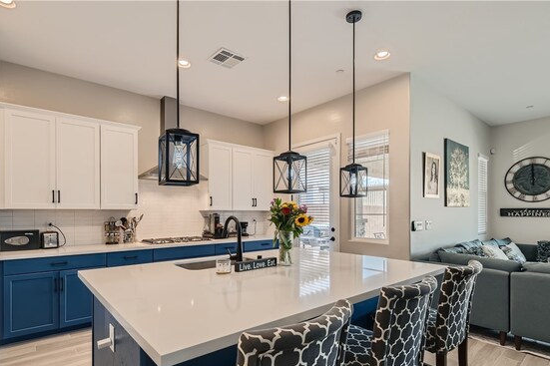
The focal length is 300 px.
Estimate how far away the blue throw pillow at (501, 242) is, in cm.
531.6
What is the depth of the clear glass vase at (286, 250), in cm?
229.3
